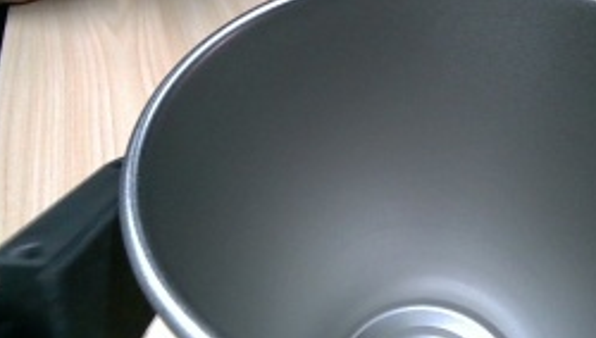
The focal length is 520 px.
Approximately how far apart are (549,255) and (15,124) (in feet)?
0.865

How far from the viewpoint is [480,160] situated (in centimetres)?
10.0

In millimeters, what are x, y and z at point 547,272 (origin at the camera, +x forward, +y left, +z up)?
(98, -49, -20)

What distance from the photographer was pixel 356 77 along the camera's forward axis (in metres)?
0.096

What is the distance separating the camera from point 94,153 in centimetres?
25.0

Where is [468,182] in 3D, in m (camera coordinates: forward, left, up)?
(0.104, -0.035, -0.003)

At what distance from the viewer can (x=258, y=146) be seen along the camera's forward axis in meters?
0.091

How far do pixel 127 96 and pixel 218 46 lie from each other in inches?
8.26

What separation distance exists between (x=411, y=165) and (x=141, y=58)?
23.2 centimetres

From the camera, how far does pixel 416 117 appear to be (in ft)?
0.327

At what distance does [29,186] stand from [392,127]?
7.70 inches

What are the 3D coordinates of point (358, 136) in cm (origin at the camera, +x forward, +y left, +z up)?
(10.2, -1.2, 0.6)

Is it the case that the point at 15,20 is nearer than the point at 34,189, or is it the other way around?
the point at 34,189

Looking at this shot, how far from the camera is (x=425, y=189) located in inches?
4.31

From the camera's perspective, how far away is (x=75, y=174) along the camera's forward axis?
0.794ft

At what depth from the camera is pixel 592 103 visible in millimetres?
80

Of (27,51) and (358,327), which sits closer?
(358,327)

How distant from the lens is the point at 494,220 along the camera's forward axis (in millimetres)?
105

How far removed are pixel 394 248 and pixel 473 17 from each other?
56 millimetres

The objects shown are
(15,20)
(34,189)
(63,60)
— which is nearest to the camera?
(34,189)

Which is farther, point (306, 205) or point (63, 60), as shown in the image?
point (63, 60)

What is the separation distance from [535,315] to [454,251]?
0.071 ft

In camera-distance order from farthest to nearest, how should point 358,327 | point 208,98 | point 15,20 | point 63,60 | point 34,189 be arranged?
point 15,20 → point 63,60 → point 34,189 → point 358,327 → point 208,98
